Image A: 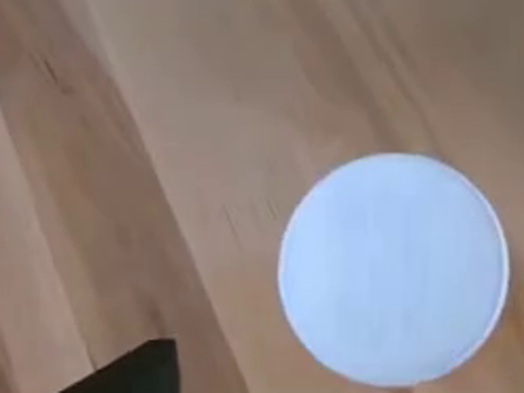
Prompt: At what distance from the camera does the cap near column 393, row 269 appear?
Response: 131 mm

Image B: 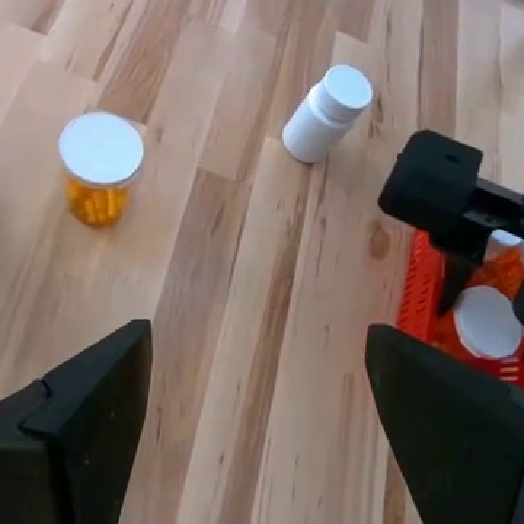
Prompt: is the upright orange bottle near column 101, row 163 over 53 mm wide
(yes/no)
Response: no

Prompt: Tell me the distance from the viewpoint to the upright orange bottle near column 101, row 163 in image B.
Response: 252 mm

